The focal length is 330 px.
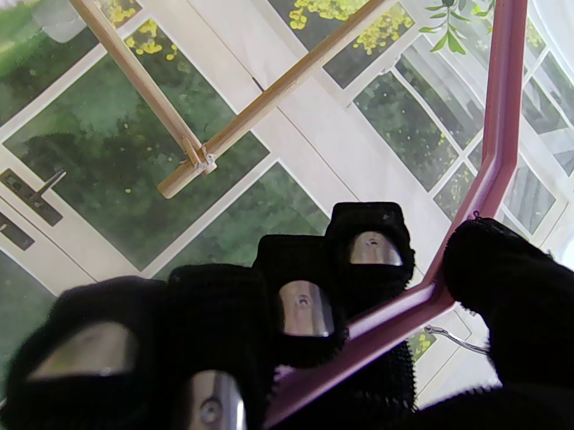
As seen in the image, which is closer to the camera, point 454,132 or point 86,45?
point 86,45

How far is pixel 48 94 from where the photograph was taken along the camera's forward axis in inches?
13.82

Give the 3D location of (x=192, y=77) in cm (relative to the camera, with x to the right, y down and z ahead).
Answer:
(-11.0, -16.0, 38.1)

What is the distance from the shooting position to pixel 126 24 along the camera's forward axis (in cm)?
36.4

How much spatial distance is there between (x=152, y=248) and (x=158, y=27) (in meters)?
0.254

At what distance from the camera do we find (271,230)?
1.357 feet

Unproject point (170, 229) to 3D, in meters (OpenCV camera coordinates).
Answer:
(-0.139, 0.018, 0.391)

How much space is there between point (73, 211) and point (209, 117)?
188mm

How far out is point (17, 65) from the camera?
1.122 feet

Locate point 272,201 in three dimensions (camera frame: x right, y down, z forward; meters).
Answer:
(-0.018, -0.017, 0.410)

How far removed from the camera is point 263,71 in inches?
15.85

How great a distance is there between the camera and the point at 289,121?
40.8cm

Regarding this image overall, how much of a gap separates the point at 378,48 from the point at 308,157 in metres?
0.188

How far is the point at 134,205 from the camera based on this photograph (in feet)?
1.246

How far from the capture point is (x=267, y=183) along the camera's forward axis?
0.406m

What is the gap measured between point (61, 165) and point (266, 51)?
0.892 ft

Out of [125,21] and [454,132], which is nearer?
[125,21]

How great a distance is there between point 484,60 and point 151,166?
51.4 centimetres

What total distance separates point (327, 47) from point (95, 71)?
0.265 metres

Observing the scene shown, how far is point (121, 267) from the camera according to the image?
385mm

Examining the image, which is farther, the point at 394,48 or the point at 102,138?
the point at 394,48
